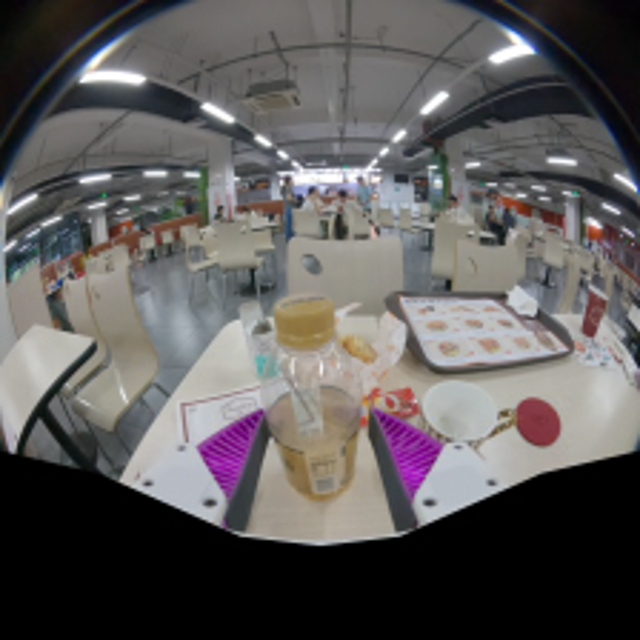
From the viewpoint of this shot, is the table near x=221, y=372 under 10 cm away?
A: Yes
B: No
B
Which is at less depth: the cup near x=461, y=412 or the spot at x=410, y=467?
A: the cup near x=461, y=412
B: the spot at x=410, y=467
B
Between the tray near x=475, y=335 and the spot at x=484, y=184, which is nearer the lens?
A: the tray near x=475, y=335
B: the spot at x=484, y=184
A
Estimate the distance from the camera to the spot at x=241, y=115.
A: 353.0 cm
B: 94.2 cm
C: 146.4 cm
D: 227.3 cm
A
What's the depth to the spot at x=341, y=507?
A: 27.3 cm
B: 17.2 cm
B
